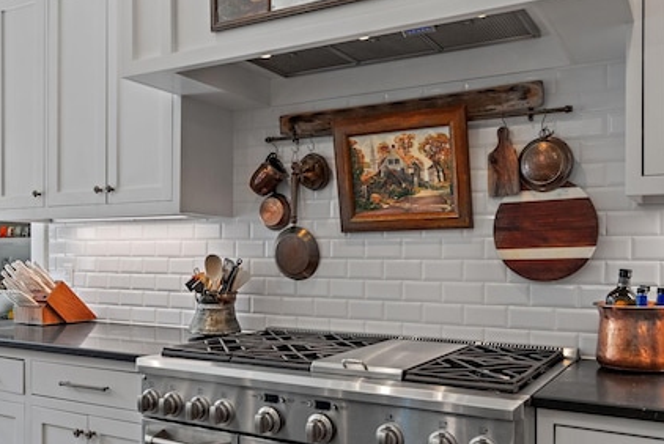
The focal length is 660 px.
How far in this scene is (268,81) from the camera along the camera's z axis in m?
2.80

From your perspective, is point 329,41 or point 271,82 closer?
point 329,41

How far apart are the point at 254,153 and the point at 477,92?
102 centimetres

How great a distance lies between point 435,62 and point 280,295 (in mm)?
1123

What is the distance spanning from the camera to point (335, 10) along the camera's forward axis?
209cm

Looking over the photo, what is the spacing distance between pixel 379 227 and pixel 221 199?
2.44 feet

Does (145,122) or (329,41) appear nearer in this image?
(329,41)

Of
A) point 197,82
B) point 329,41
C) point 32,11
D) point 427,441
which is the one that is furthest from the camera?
point 32,11

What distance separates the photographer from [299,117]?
2.72 metres

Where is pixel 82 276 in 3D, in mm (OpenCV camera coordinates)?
(-1263, 277, 3352)

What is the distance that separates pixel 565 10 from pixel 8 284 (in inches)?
106

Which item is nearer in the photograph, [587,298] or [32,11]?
[587,298]

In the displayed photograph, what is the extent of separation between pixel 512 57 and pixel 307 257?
3.55ft

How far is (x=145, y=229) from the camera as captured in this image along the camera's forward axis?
3158 millimetres

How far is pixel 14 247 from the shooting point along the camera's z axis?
17.0ft

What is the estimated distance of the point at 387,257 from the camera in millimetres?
2530

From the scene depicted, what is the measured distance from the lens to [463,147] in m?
2.35

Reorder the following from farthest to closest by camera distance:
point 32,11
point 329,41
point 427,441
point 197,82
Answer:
point 32,11
point 197,82
point 329,41
point 427,441

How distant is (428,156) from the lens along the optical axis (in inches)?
95.6

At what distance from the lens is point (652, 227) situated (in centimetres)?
206

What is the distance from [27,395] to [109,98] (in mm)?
1271

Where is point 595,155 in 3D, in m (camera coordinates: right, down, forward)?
(0.86, -0.22, 2.15)

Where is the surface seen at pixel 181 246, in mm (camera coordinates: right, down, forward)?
(-692, 114, 3045)
